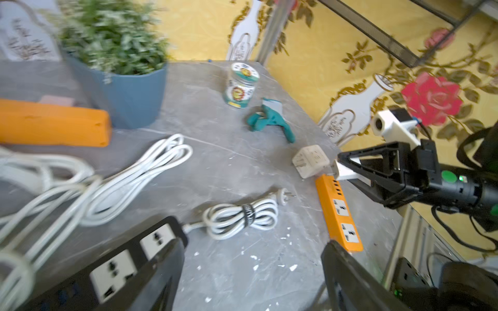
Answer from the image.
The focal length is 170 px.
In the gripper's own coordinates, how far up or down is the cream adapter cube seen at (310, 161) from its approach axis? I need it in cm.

Down 11.3 cm

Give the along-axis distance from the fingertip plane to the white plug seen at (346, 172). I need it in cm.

14.1 cm

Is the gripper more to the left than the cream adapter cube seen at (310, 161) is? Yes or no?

Yes

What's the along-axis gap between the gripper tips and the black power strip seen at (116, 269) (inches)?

2.2 in

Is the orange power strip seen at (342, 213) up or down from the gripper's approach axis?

Down

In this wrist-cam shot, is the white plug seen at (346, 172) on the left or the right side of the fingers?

Right

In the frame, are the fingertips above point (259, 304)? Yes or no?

Yes

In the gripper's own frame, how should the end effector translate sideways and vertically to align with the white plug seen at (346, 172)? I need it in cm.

Right 13.3 cm, down 4.6 cm

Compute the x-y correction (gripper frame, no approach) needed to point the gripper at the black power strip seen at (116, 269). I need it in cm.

Left 15.2 cm, down 11.2 cm

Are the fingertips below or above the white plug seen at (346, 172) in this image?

Below

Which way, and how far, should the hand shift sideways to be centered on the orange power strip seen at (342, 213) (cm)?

Right 19.9 cm

